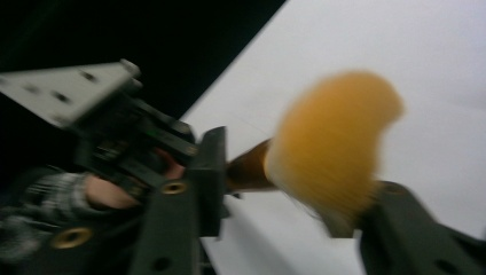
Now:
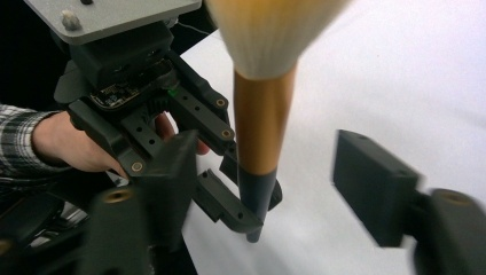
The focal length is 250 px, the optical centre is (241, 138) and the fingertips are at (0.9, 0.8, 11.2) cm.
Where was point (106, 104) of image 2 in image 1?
[107, 156]
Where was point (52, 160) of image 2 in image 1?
[98, 207]
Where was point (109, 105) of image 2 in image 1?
[109, 157]
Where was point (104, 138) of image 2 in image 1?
[110, 179]
